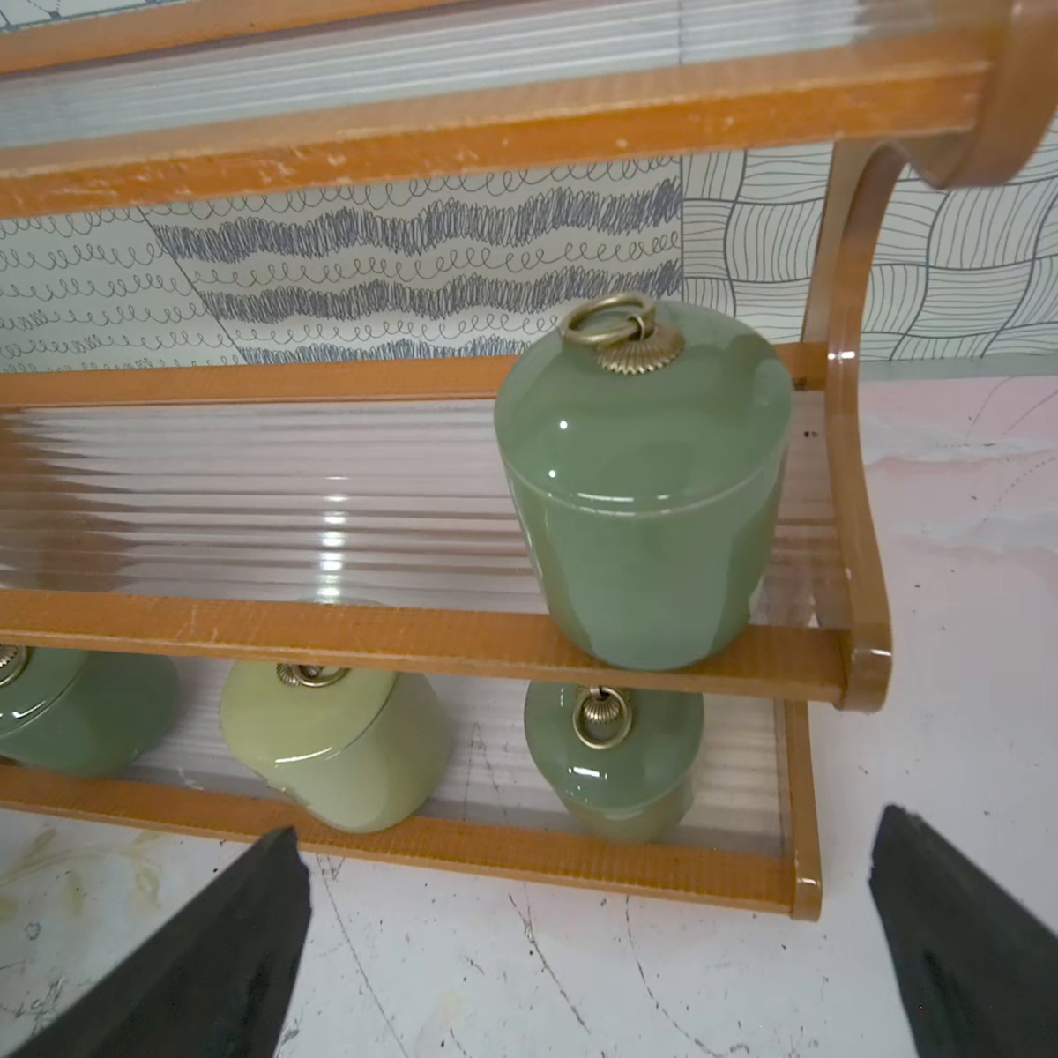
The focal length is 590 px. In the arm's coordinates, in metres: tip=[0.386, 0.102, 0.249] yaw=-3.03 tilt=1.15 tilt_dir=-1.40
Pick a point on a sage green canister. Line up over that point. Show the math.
Sage green canister: pixel (644, 406)
Going straight down, the gripper lands at: (653, 975)
Gap right in the picture ~ 0.014 m
Gap up in the picture ~ 0.082 m
Picture right, in the arm's axes = (cos(yaw), sin(yaw)) = (cos(-3.03), sin(-3.03)) = (-0.994, -0.111)
Picture up, in the arm's axes = (-sin(yaw), cos(yaw)) = (0.111, -0.994)
Move = gap right * picture right + gap up * picture up = 0.014 * (-0.994, -0.111) + 0.082 * (0.111, -0.994) = (-0.005, -0.083) m
New position = tip + move = (0.386, 0.102) + (-0.005, -0.083) = (0.381, 0.019) m
Length of the move = sqrt((-0.005)**2 + (-0.083)**2) = 0.083 m
Lined up to begin with (within 0.02 m)? 0.083 >= 0.02, so no
